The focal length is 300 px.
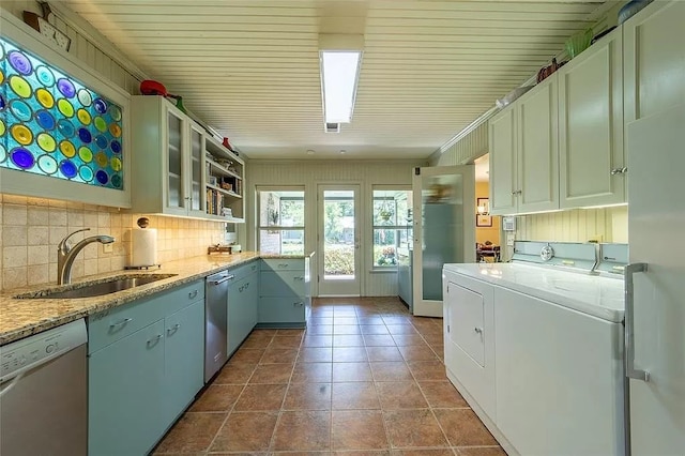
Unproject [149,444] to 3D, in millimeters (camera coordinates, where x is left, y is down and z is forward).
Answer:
(964, 1081, 1481)

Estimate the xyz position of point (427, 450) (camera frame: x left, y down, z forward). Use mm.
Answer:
(-456, 1189, 1590)

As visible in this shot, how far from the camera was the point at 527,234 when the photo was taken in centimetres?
249

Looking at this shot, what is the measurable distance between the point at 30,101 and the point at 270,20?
51.4 inches

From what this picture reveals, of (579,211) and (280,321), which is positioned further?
(280,321)

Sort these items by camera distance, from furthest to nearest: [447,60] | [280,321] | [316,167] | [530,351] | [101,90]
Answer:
[316,167] → [280,321] → [447,60] → [101,90] → [530,351]

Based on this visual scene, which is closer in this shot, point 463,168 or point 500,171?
point 500,171

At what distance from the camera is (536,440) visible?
4.27 feet

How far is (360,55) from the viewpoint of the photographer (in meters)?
1.99

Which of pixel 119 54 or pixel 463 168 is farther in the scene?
pixel 463 168

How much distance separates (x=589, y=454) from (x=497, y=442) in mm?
703

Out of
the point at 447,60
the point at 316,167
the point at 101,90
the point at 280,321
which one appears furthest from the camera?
the point at 316,167

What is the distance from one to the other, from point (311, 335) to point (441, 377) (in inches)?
58.7

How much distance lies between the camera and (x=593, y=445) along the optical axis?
1035 millimetres

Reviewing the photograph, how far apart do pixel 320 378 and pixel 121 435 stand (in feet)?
4.48

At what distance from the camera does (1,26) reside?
124 cm

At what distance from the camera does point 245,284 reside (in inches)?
119

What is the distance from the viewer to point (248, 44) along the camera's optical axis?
203 cm

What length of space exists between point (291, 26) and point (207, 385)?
259cm

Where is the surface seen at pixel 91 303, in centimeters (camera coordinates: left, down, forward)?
(99, 30, 117)

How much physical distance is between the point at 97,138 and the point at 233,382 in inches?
76.8

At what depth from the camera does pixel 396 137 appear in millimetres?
4062

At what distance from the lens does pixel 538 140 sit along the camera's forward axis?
1896mm
